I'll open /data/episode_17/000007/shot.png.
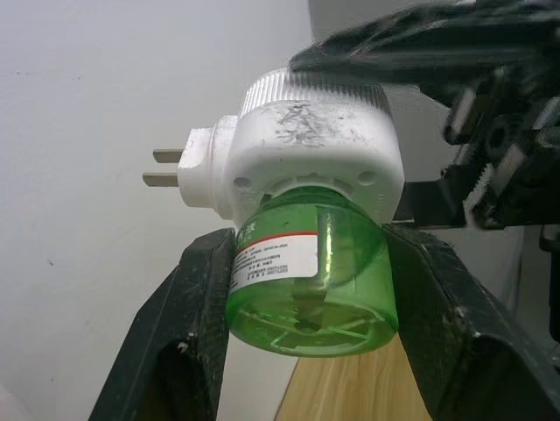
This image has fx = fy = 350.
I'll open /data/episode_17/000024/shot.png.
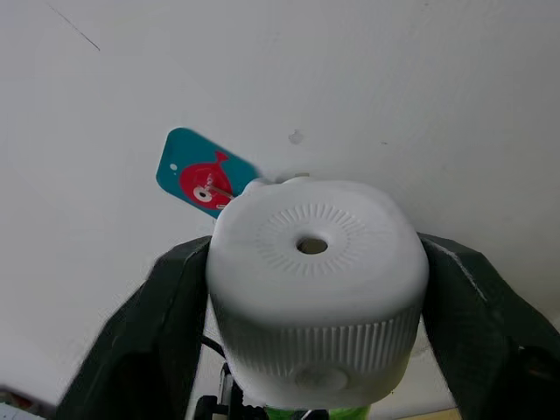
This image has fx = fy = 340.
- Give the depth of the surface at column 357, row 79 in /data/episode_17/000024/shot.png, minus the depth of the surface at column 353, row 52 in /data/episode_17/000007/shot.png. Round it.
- 0.12m
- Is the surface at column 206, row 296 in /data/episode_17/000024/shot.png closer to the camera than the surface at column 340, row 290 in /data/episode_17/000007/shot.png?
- nope
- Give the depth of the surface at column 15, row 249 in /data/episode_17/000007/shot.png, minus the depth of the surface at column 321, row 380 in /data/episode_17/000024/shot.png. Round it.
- 0.08m
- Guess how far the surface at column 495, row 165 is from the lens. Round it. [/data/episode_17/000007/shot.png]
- about 0.12m
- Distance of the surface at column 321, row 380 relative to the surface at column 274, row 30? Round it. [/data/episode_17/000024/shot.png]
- about 0.20m
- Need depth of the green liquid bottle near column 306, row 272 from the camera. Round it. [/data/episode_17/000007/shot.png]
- about 0.07m
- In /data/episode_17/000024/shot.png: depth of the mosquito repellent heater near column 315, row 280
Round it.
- about 0.08m
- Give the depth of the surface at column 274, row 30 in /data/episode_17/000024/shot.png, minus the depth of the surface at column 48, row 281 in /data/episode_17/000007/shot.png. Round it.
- 0.03m
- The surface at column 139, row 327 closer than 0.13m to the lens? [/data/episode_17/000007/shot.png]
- yep
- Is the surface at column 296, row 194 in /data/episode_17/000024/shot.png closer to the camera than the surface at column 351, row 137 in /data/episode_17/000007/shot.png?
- nope
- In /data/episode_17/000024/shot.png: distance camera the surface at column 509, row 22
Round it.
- about 0.18m
